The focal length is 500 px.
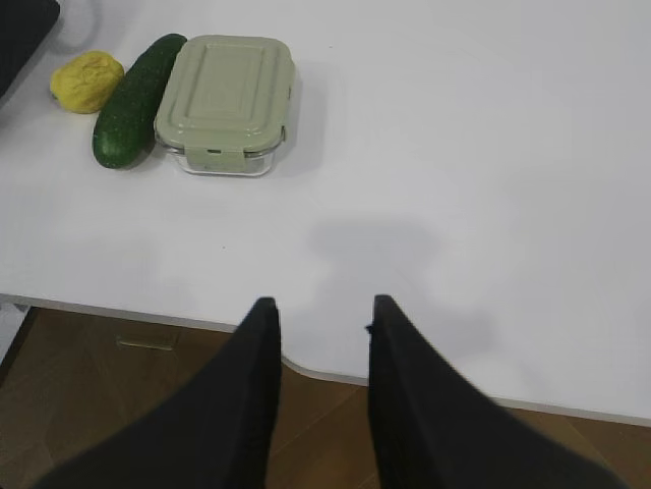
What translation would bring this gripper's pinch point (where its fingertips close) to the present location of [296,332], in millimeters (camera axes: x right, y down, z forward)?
(-22, 54, 251)

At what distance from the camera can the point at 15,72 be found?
0.512m

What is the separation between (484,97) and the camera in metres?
0.515

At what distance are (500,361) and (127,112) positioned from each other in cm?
36.9

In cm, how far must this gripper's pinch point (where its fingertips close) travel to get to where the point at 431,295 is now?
28.4

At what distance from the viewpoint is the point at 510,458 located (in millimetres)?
61

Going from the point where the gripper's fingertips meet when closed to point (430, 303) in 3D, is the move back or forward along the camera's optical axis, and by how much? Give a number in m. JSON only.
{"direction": "forward", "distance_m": 0.266}

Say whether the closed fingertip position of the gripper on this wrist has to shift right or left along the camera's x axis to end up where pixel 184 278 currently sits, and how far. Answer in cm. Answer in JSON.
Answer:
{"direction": "left", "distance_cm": 11.2}

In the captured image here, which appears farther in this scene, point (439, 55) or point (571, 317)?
point (439, 55)

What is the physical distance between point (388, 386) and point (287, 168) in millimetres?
378

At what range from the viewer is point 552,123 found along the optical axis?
0.496 m

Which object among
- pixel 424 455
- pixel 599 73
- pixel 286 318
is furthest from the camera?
pixel 599 73

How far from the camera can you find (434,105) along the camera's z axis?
50.7 centimetres

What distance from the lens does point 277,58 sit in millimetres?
455

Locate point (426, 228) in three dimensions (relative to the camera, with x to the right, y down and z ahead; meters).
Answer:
(0.084, 0.002, 0.425)

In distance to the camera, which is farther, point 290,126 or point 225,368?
point 290,126

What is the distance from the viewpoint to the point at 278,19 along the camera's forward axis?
0.577 m

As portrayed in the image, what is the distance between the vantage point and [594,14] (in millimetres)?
595

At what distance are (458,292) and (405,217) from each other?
0.261ft

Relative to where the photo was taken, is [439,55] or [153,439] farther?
[439,55]

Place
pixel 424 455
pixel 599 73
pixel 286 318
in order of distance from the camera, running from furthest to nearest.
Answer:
pixel 599 73 > pixel 286 318 > pixel 424 455

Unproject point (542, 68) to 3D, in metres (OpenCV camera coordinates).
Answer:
(0.231, -0.169, 0.541)

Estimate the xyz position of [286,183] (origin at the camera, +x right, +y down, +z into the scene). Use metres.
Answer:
(-0.037, -0.038, 0.449)

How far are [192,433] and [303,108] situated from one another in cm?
45.9

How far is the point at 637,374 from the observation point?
361 mm

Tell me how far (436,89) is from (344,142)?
12.2 centimetres

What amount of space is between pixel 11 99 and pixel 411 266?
1.394 ft
